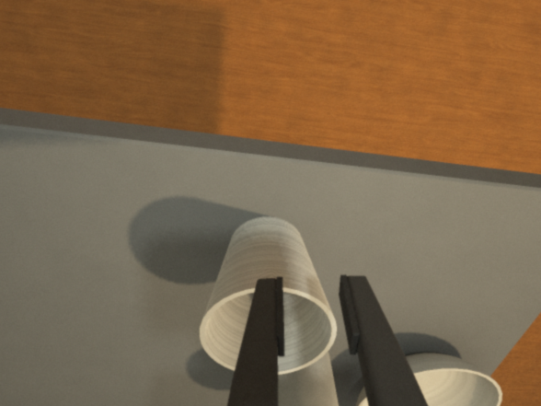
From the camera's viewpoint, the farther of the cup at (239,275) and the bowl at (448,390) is the bowl.
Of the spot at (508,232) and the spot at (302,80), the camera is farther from the spot at (302,80).
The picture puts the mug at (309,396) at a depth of 30 centimeters.
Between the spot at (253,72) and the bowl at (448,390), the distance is 89 centimeters.
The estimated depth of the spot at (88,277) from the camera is 30 centimeters.
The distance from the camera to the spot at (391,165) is 26 centimeters.
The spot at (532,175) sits 28 centimeters from the camera.
